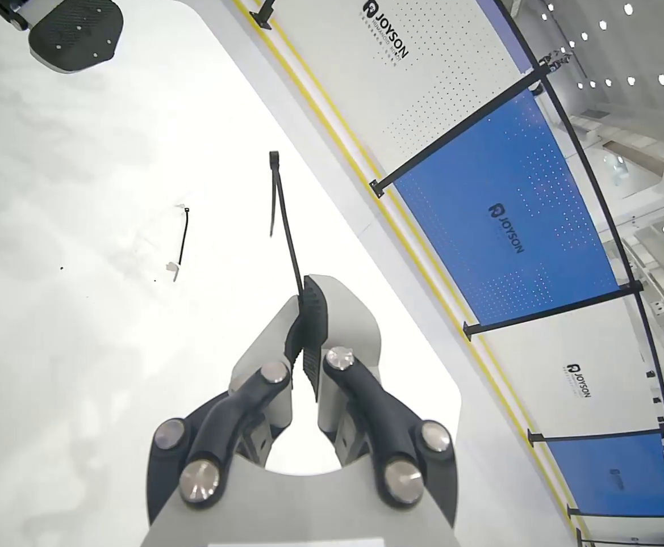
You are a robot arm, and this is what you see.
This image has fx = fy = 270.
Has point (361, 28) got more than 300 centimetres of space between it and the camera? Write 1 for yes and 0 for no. 0
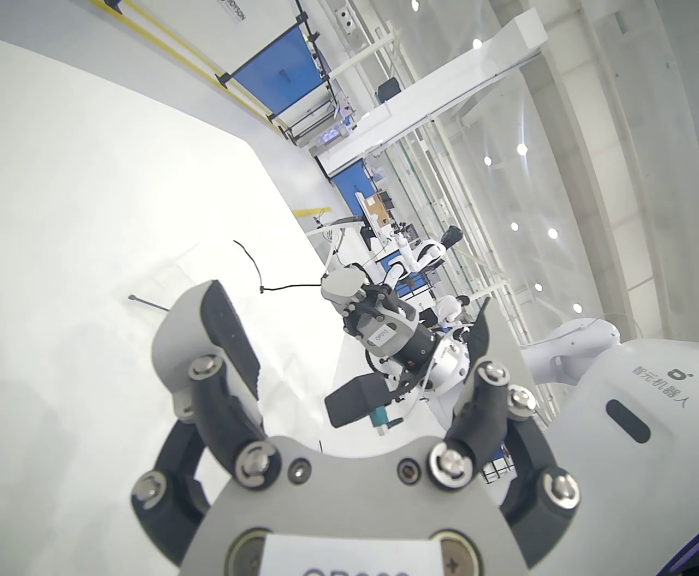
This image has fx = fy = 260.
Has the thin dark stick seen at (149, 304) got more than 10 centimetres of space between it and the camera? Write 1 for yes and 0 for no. 1
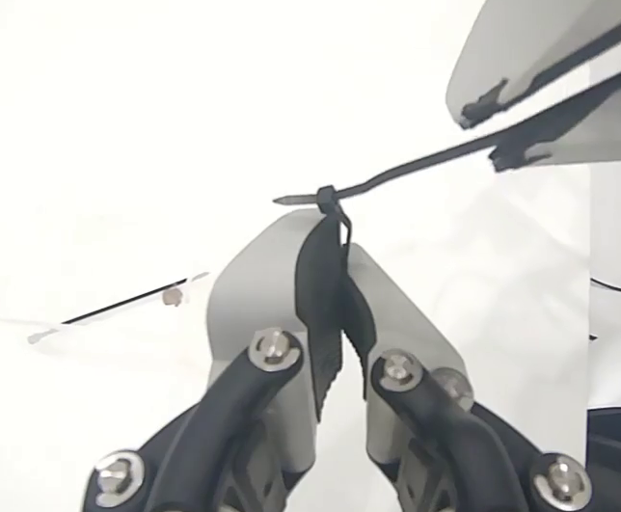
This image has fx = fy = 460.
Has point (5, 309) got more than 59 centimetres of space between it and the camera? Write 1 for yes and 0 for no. 0
